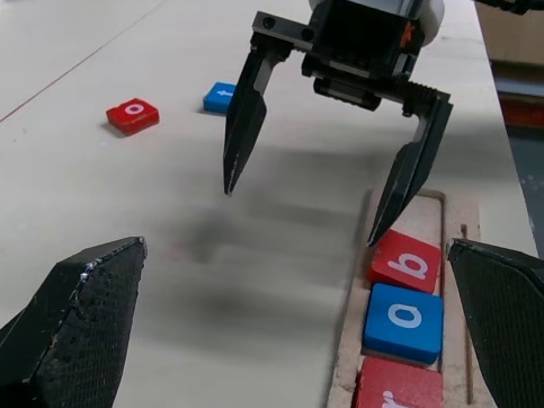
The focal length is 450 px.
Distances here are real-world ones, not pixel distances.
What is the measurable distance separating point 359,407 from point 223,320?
77 millimetres

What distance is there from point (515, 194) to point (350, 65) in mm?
166

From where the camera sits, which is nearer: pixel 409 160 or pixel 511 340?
pixel 511 340

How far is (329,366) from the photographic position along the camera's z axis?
0.638ft

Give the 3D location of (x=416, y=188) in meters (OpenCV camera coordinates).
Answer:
(0.065, -0.006, 0.198)

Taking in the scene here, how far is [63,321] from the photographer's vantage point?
0.062 meters

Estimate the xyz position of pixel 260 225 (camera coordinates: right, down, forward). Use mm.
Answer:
(-6, 14, 264)

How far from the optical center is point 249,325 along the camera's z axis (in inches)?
8.34

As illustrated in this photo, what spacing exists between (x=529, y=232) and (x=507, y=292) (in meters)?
0.206

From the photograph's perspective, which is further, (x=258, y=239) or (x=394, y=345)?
(x=258, y=239)

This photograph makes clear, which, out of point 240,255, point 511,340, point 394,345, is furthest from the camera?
point 240,255

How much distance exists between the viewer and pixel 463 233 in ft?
0.837

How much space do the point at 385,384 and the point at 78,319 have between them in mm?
144

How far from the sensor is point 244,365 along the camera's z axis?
196 mm

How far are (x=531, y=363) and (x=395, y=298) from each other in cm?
13.9

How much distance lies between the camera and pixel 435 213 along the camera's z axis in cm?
26.8

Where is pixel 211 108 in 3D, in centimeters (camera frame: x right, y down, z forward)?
(-5.0, -7.8, 36.6)

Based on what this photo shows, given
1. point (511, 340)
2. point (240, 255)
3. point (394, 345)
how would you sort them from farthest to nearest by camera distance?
point (240, 255) → point (394, 345) → point (511, 340)

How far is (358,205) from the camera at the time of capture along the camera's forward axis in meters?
0.279

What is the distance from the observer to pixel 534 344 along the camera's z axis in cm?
7.1

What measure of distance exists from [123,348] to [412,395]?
130 mm

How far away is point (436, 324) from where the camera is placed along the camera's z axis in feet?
0.646
